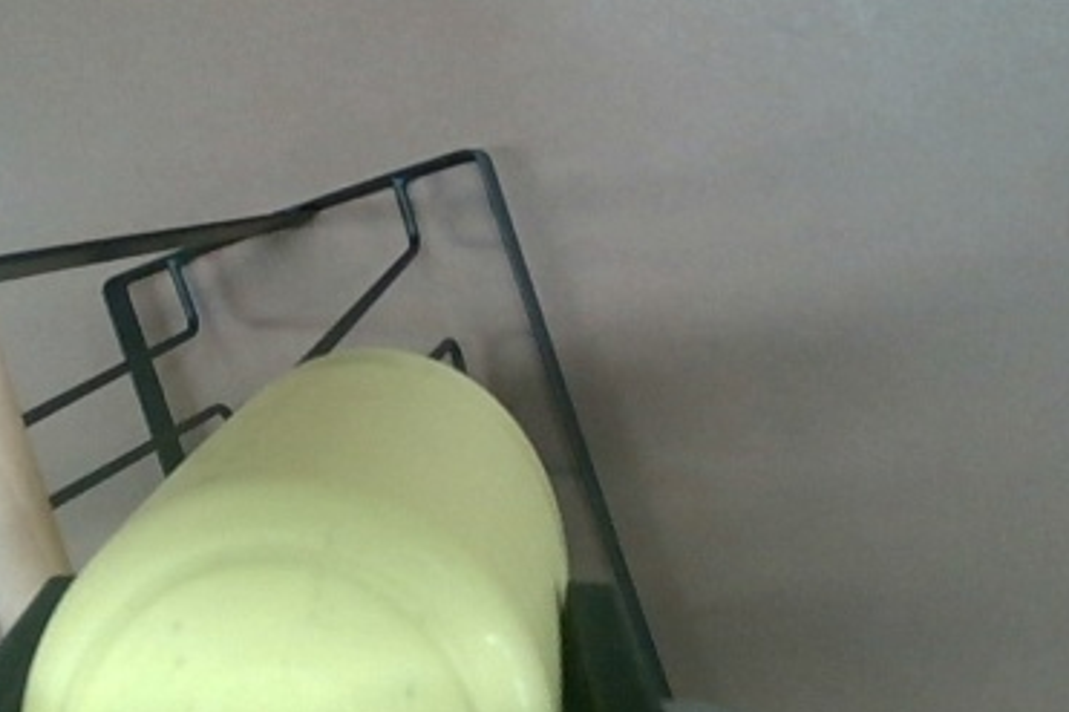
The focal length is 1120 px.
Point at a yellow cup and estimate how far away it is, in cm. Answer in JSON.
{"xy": [295, 699], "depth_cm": 11.0}
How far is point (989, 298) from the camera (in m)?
0.299
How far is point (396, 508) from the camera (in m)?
0.121
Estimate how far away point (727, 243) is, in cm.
31.7
